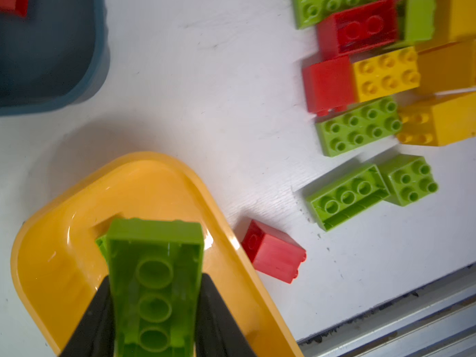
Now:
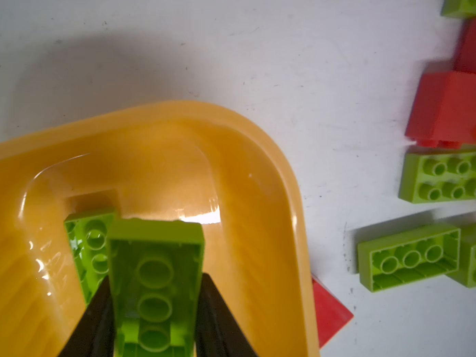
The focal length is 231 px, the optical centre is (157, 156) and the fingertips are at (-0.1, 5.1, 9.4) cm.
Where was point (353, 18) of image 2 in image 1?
[237, 55]
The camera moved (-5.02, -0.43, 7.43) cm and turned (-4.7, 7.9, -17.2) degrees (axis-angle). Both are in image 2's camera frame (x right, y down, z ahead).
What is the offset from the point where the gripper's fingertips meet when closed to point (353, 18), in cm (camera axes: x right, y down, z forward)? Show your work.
Same point in image 1: (237, 55)
Lens distortion: small
Without the rotation = (237, 55) rotated by (4.7, -7.9, 17.2) degrees = (234, 61)
Parallax in x = 234 − 353 = -119 px
Pixels from centre = 234 − 157 = 77 px
Depth = (focal length × move right − pixels from centre × move ahead) ÷ parallax = (231 × (-5.02) − 77 × 7.43) ÷ (-119) = (-1159.62 − 572.11) ÷ (-119) = -1731.73 ÷ (-119) = 14.6 cm
Right of the camera ≈ 12.4 cm
Down from the camera ≈ -8.2 cm
Offset = (right, down, depth) − fingertips = (12.4, -8.2, 14.6) − (-0.1, 5.1, 9.4) = (12.5, -13.3, 5.2) cm
Between the fingers? no
